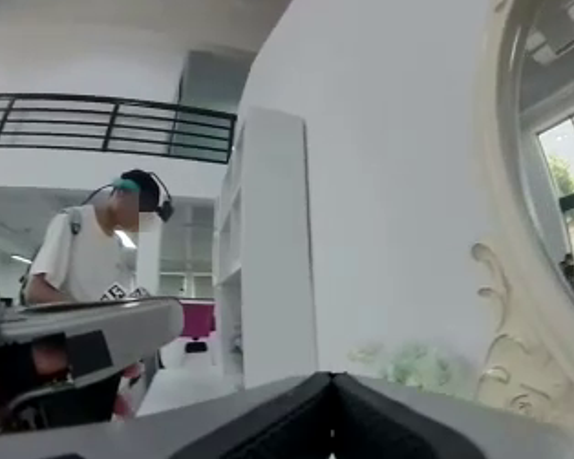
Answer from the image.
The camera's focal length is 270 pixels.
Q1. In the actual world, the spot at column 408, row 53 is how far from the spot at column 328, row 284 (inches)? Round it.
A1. about 26 inches

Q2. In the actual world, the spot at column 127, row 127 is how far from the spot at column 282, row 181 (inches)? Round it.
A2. about 126 inches

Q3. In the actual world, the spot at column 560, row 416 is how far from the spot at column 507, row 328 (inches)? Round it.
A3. about 5 inches

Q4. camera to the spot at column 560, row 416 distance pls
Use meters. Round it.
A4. about 0.18 meters

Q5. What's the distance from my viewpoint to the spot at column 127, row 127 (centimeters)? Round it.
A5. about 325 centimeters

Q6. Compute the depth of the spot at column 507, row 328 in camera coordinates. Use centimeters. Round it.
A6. about 27 centimeters

